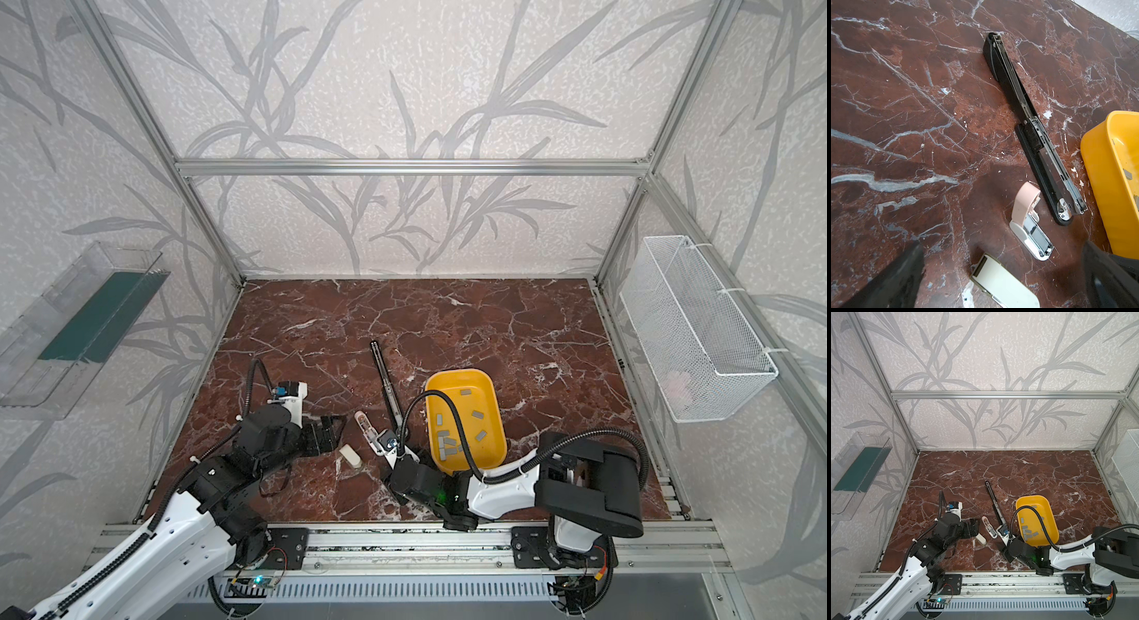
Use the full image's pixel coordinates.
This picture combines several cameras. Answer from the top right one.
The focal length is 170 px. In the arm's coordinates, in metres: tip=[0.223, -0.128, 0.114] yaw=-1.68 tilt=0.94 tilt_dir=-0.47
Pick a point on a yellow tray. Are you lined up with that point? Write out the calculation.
Yellow tray: at (1103, 191)
Where the gripper would land, going straight down: (956, 241)
Offset right in the image: about 0.212 m
Offset up in the image: about 0.058 m
Image right, in the arm's axes = (cos(yaw), sin(yaw)) = (cos(-1.68), sin(-1.68)) = (-0.109, -0.994)
Image up, in the arm's axes = (-sin(yaw), cos(yaw)) = (0.994, -0.109)
Move = offset right * image right + offset up * image up = 0.212 * (-0.109, -0.994) + 0.058 * (0.994, -0.109) = (0.035, -0.217) m
New position = tip + move = (0.223, -0.128) + (0.035, -0.217) = (0.258, -0.345) m
Length of the move = sqrt(0.035^2 + (-0.217)^2) = 0.220 m
Lined up (within 0.02 m)? 0.220 >= 0.02, so no
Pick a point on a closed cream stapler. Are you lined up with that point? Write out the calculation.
Closed cream stapler: at (1004, 282)
Where the gripper would land, going straight down: (956, 241)
Offset right in the image: about 0.040 m
Offset up in the image: about -0.032 m
Image right, in the arm's axes = (cos(yaw), sin(yaw)) = (cos(-1.68), sin(-1.68)) = (-0.109, -0.994)
Image up, in the arm's axes = (-sin(yaw), cos(yaw)) = (0.994, -0.109)
Move = offset right * image right + offset up * image up = 0.040 * (-0.109, -0.994) + (-0.032) * (0.994, -0.109) = (-0.036, -0.036) m
New position = tip + move = (0.223, -0.128) + (-0.036, -0.036) = (0.187, -0.164) m
Length of the move = sqrt((-0.036)^2 + (-0.036)^2) = 0.051 m
Lined up (within 0.02 m)? 0.051 >= 0.02, so no
